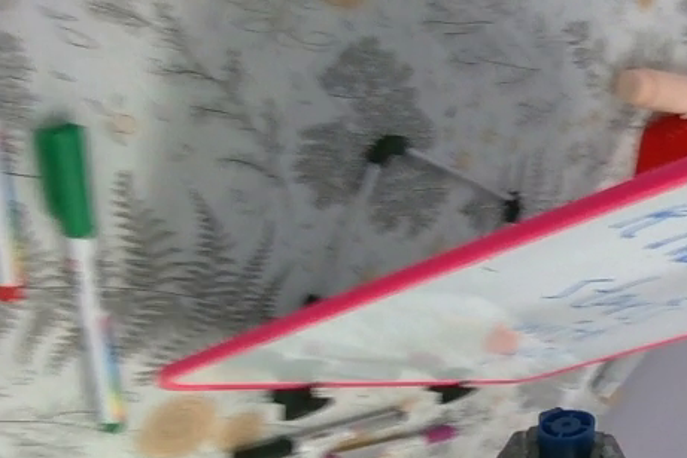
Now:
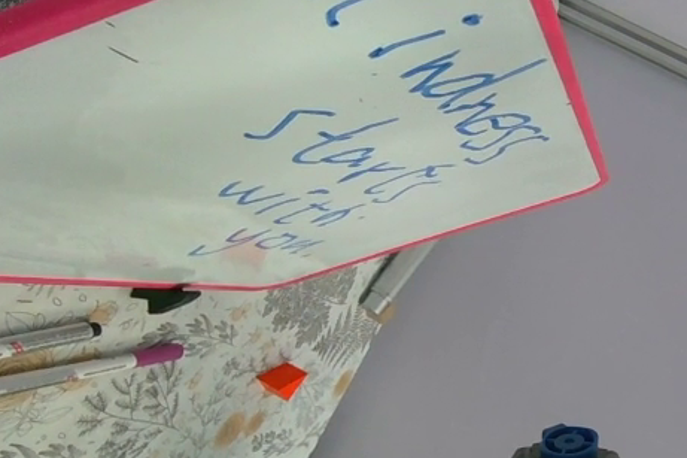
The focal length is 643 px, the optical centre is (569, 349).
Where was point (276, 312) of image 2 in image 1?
[525, 398]
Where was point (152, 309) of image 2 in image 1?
[442, 400]
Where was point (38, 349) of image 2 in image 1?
[367, 432]
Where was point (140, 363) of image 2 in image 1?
[429, 441]
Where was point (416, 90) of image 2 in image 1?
[678, 260]
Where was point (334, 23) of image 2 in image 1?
[629, 236]
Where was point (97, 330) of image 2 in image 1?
[405, 416]
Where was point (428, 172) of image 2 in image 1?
[674, 303]
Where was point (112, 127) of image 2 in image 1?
[463, 303]
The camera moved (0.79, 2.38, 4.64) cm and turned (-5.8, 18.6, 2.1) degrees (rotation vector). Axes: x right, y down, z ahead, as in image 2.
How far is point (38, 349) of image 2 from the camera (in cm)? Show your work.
Match in image 1: (367, 432)
Lens distortion: too large to triangulate
Estimated depth ≈ 34.7 cm
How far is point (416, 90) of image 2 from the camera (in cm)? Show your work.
Match in image 1: (678, 260)
Lens distortion: small
Corrected for the turn = (678, 260) rotated by (5.8, -18.6, -2.1) degrees = (463, 192)
Shift in y = 192 - 90 = 102 px
Pixels from centre = 192 - 349 = -157 px
Depth = (focal length * move down - pixels from centre * move ahead) / shift = (643 * 2.38 - (-157) * 4.64) / 102 = (1530.34 - (-728.48)) / 102 = 2258.82 / 102 = 22.1 cm
